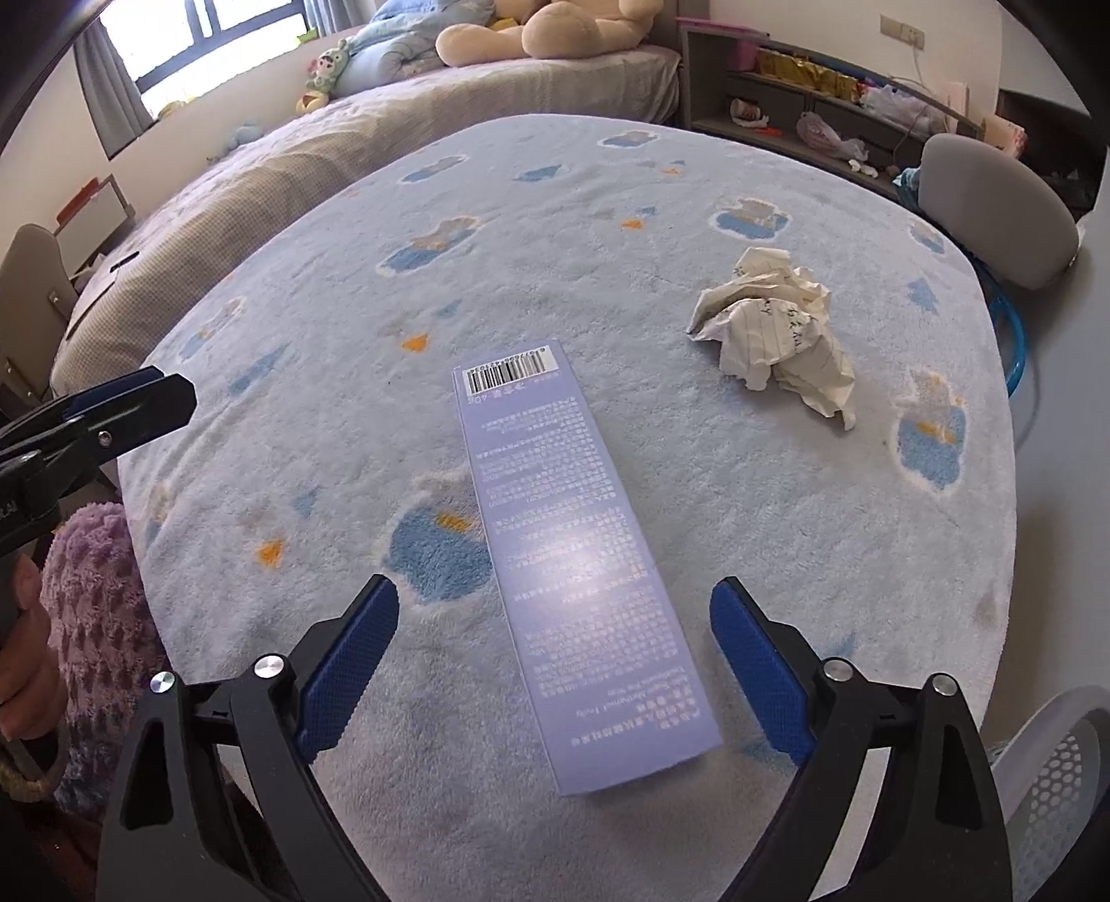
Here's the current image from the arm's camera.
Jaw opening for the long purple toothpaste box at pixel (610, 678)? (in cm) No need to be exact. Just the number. 4
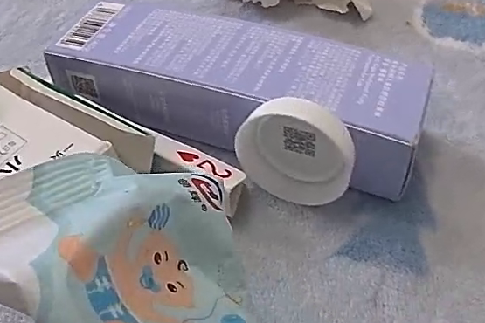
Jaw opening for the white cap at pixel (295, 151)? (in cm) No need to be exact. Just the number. 4
